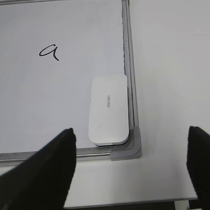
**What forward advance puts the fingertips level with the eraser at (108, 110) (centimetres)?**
20.0

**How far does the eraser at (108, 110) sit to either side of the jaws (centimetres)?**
3.1 left

